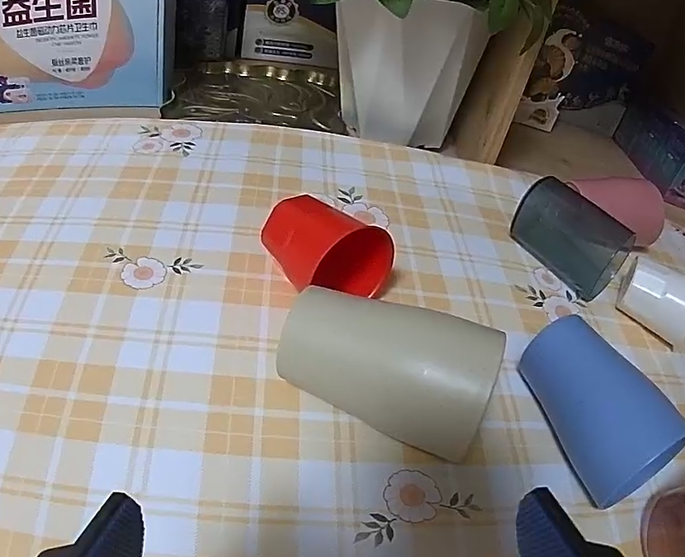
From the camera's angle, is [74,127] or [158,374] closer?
[158,374]

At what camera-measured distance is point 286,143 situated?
1.546 ft

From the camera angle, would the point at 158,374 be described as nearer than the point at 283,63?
Yes

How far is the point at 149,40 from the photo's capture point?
492mm

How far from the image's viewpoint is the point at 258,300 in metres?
0.320

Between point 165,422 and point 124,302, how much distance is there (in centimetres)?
9.1

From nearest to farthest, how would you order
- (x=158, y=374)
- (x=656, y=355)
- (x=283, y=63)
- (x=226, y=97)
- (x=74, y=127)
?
1. (x=158, y=374)
2. (x=656, y=355)
3. (x=74, y=127)
4. (x=226, y=97)
5. (x=283, y=63)

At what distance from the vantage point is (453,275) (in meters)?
0.377

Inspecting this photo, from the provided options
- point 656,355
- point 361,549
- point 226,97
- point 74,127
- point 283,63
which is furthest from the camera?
point 283,63

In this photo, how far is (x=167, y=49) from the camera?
1.696ft

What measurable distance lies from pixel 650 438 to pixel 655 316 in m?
0.184

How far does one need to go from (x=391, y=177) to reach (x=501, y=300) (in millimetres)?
160

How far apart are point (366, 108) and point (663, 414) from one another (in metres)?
0.411

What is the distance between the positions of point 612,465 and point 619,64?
28.77 inches

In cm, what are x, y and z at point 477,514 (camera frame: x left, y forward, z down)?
(-7.3, 24.0, 12.2)

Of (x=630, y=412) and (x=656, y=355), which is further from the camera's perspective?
(x=656, y=355)

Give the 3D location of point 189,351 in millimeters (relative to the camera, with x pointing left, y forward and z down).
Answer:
(88, 282, 41)

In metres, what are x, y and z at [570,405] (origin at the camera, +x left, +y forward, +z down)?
(-0.128, 0.257, 0.067)

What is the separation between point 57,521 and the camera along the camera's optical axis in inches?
7.61

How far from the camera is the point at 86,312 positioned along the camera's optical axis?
0.287m

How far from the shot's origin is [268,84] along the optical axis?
2.080 ft

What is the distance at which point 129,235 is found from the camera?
1.127ft

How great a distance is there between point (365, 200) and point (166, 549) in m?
0.311
